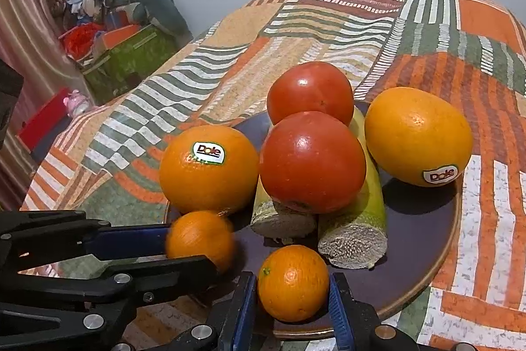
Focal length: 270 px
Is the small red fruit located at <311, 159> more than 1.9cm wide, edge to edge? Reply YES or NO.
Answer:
YES
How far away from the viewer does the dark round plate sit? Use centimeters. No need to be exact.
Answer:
14
